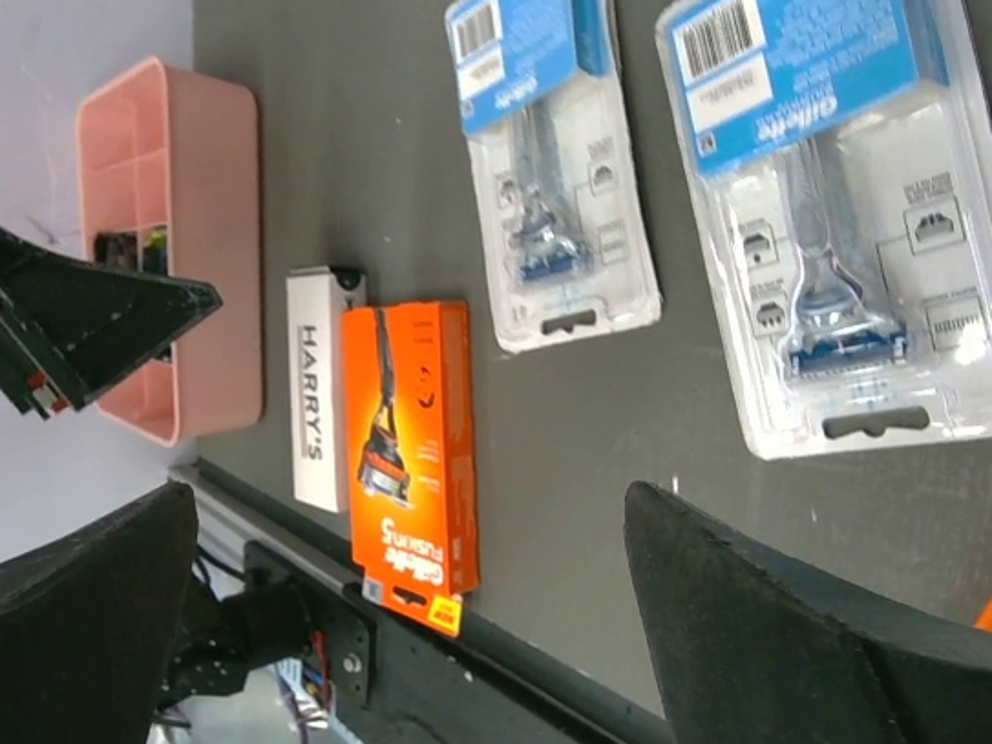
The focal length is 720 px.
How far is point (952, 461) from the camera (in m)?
0.249
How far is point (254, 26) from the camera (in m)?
0.589
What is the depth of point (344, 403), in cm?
49.2
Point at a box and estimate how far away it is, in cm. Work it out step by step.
Location: (410, 373)
Edges: (404, 303), (417, 621)
Size in pixels = sqrt((417 - 404)^2 + (621 - 303)^2) = 318 px
Actual size: about 20.4 cm
Depth = focal length * actual size / size in pixels = 720 * 20.4 / 318 = 46.2 cm
